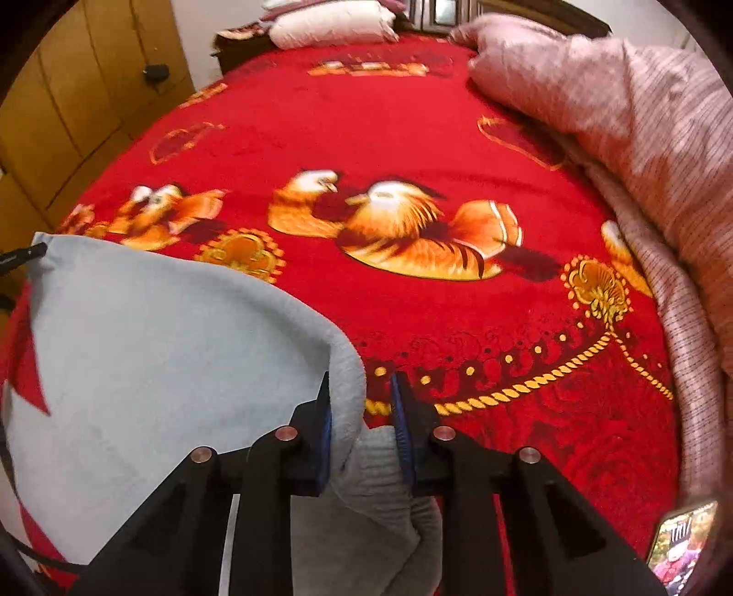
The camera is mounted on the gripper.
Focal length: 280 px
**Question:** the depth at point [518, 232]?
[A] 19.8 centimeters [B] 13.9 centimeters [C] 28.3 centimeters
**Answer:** A

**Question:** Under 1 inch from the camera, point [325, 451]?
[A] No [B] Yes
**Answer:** A

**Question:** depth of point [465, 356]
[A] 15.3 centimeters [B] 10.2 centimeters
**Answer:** A

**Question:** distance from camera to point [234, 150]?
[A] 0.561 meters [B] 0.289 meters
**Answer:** B

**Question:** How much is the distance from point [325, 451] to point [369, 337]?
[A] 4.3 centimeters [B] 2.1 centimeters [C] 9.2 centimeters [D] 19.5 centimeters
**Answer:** C

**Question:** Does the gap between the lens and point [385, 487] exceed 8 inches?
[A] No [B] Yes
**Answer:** A

